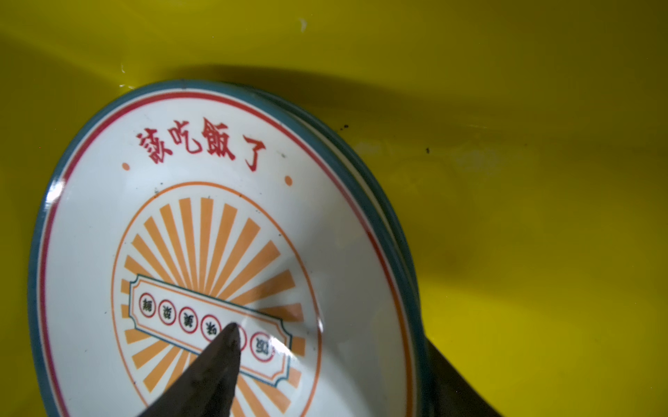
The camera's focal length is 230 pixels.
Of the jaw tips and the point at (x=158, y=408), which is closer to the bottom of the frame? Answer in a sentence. The point at (x=158, y=408) is nearer the bottom of the frame than the jaw tips.
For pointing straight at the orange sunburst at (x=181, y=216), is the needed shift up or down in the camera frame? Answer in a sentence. I'd say up.
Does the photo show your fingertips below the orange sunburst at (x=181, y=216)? Yes.
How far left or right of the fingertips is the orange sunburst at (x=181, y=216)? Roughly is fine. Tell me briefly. Probably 61 mm left.
